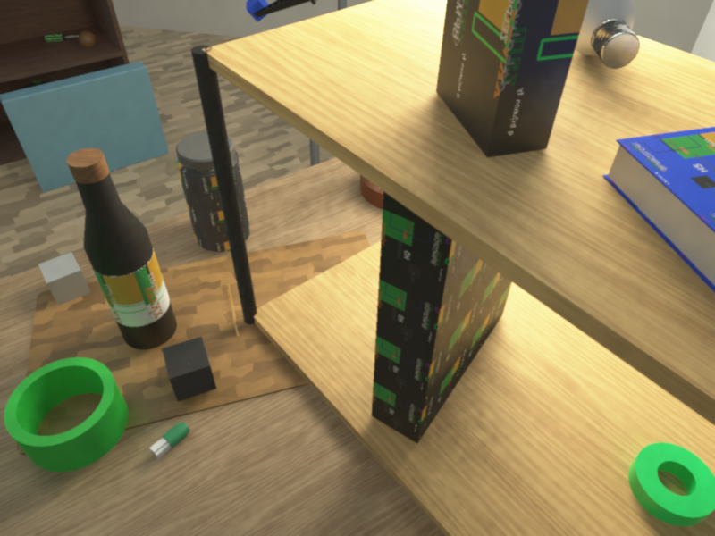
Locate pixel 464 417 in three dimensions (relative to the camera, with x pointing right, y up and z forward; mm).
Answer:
(106, -148, 556)

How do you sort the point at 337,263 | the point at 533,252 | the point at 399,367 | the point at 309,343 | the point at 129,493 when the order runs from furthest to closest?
the point at 337,263
the point at 309,343
the point at 129,493
the point at 399,367
the point at 533,252

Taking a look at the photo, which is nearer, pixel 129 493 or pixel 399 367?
pixel 399 367

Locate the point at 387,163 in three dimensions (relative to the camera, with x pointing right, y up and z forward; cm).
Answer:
(1.7, 6.1, 32.7)

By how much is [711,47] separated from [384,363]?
4.450ft

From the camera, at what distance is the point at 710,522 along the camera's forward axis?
1.592 ft

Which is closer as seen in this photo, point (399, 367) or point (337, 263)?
point (399, 367)

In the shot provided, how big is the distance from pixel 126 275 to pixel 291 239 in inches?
10.26

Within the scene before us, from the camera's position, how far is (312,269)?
0.721 metres

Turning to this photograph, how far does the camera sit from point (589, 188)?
12.24 inches

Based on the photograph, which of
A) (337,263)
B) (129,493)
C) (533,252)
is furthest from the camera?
(337,263)

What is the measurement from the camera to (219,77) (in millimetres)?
2535

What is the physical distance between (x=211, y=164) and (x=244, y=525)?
15.20 inches

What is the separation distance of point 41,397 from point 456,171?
47.1cm

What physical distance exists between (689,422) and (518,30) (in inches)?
18.04

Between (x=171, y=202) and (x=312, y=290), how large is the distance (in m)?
1.345

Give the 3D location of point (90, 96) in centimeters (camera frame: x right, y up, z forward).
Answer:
(-85.5, 55.2, 180.2)

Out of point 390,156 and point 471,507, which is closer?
point 390,156

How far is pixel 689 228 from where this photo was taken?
0.266 m

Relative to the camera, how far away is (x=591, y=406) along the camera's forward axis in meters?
0.567

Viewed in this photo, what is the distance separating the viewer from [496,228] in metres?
0.286

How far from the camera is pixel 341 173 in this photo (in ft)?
2.885

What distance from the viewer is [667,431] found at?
548mm
